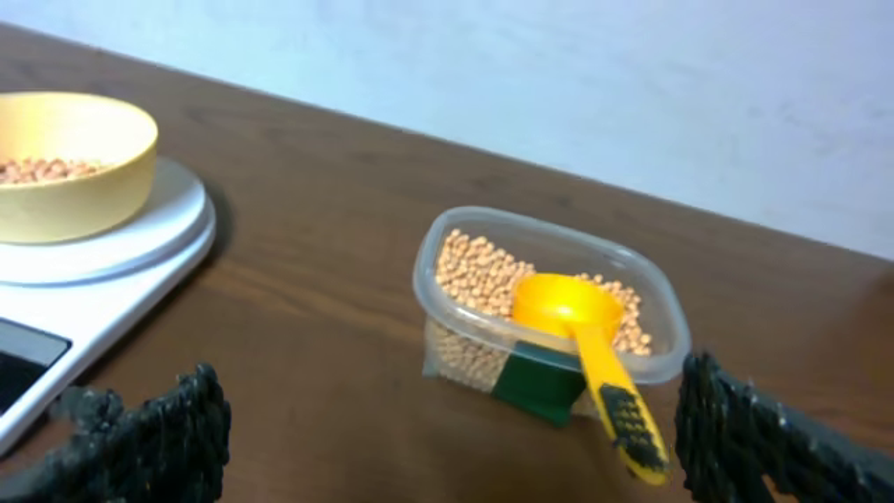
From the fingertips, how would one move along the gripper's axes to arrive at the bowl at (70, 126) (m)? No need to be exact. left by 0.25, up by 0.02 and forward by 0.24
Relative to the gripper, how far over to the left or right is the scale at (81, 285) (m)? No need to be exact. left by 0.21
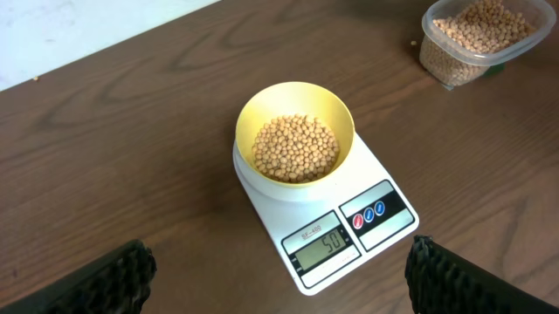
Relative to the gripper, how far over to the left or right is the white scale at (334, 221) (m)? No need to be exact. right by 0.06
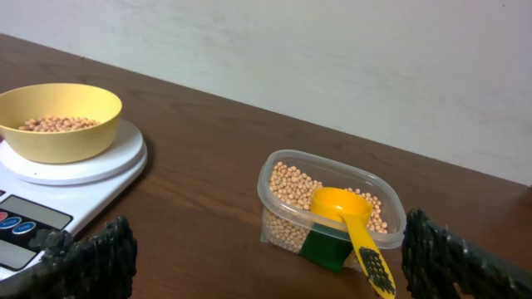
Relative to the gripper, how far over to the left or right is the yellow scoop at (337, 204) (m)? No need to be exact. right by 0.08
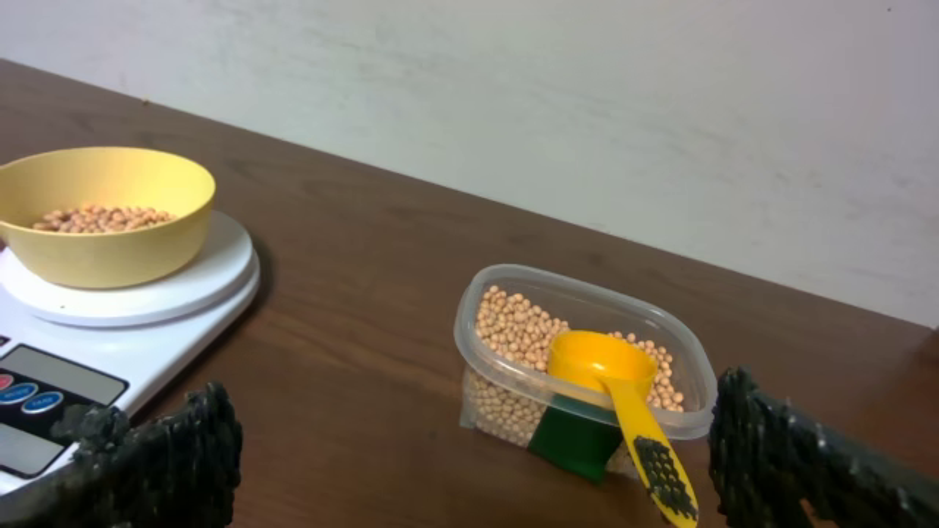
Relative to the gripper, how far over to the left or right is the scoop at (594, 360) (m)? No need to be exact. right by 0.08
